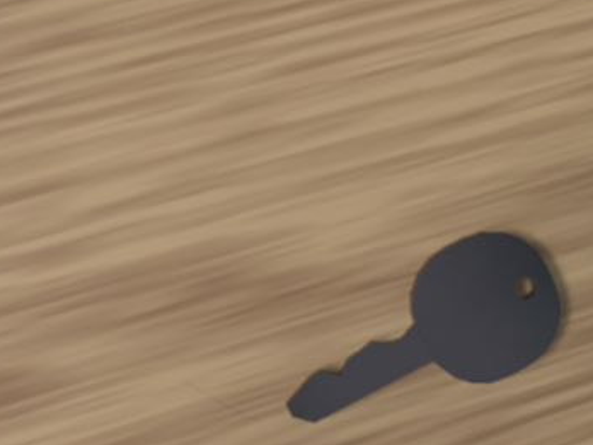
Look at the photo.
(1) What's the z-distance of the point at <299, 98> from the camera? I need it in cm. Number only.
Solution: 12.5
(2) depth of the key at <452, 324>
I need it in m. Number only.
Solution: 0.123
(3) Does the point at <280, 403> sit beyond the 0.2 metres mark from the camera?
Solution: no
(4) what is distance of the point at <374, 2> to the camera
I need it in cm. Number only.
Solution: 12.6
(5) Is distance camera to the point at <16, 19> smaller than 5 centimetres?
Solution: no
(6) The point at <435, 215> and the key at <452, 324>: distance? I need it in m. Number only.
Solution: 0.019
